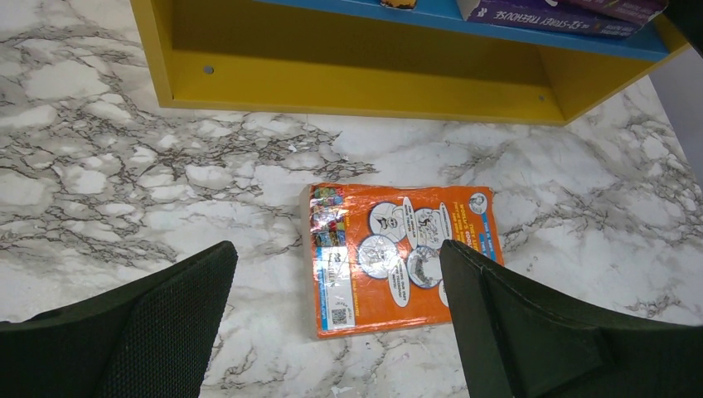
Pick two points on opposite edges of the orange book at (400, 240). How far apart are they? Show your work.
Real size ≈ 12.5 cm
Endpoints: (394, 188), (412, 326)
Size in pixels = √((412 − 394)² + (326 − 188)²) = 139 px
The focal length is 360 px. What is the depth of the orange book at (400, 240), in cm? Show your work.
Depth = focal length × real size ÷ size in pixels = 360 × 12.5 ÷ 139 = 32.4 cm
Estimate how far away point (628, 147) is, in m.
0.539
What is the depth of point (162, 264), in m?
0.285
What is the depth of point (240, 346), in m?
0.283
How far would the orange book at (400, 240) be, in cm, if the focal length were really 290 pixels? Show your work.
Depth = focal length × real size ÷ size in pixels = 290 × 12.5 ÷ 139 = 26.1 cm
